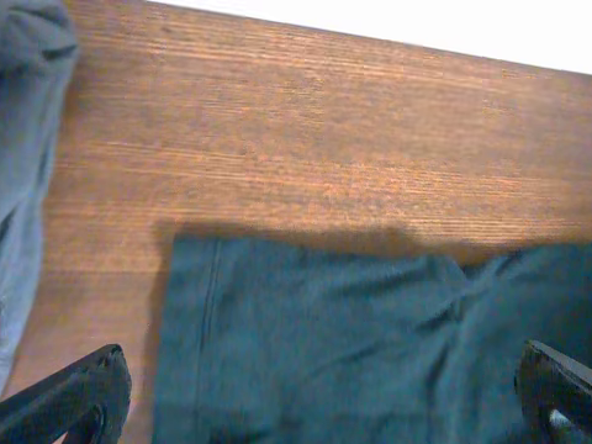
Estimate the distance between the camera and pixel 169,125. (in centimetres) Answer: Its depth is about 21.7 cm.
What distance is pixel 411,149 from the camera at (centimetres)? Answer: That's 24.9 cm.
Can you tell how far pixel 147,89 is from the camera (centimetres)? Answer: Roughly 21.6 cm.
